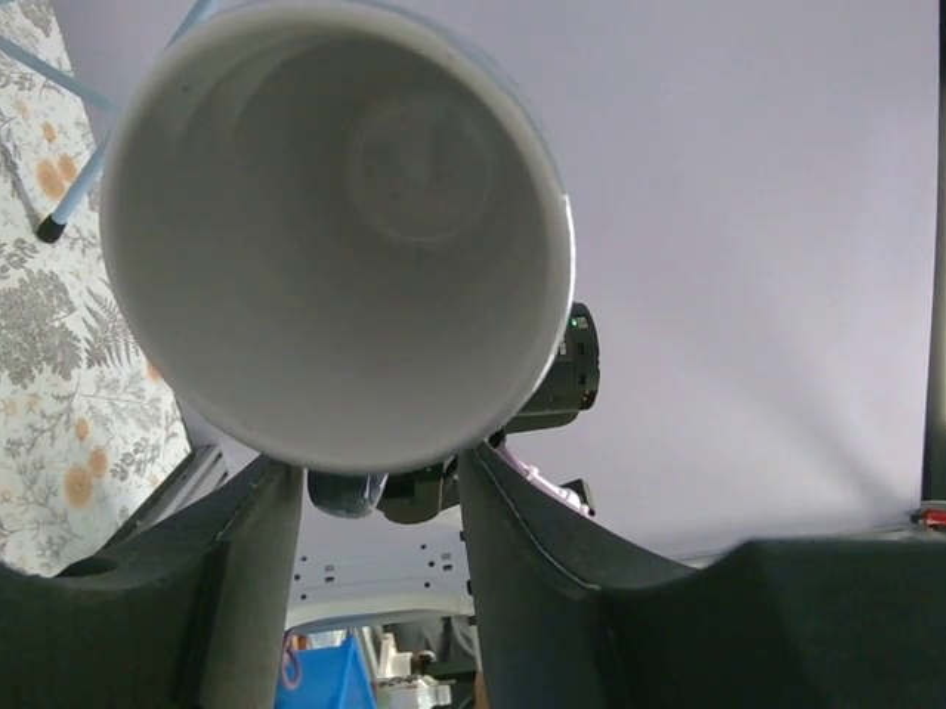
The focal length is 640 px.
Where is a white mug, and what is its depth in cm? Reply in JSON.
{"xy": [339, 244], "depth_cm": 13.8}
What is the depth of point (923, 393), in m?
0.83
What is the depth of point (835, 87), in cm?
73.2
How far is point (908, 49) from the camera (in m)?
0.72
